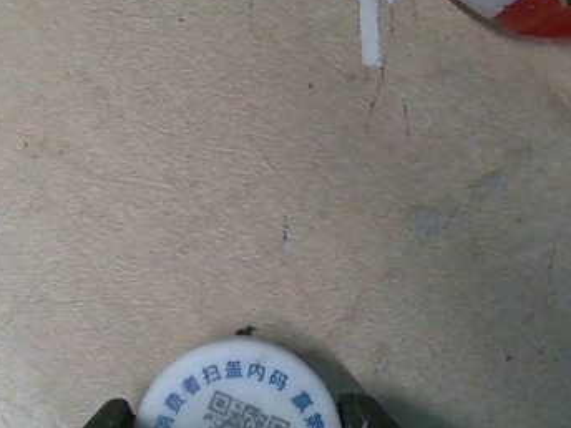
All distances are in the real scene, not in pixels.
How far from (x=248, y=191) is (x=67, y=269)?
32 mm

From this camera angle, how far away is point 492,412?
3.96 inches

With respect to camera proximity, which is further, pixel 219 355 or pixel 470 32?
pixel 470 32

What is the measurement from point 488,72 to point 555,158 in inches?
0.72

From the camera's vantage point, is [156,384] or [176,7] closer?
[156,384]

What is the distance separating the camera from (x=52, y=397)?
98mm

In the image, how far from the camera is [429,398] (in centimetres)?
10.1

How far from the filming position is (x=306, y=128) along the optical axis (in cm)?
11.1

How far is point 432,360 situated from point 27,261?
66 mm

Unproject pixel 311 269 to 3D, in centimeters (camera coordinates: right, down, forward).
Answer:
(0.4, 0.9, 10.5)

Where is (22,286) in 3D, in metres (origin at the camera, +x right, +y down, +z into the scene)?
(-0.043, 0.012, 0.102)

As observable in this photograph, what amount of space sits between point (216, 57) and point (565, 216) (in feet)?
0.209

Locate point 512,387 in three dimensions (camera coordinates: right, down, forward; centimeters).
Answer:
(3.4, 2.6, 10.2)

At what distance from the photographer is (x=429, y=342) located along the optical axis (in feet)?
0.337

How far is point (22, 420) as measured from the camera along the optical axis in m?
0.097

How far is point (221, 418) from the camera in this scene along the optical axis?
88 millimetres

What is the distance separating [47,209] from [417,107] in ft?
0.212

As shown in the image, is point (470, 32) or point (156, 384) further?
point (470, 32)

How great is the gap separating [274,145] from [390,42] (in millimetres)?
28

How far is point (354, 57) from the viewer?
114 mm

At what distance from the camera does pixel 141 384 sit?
9.9 centimetres
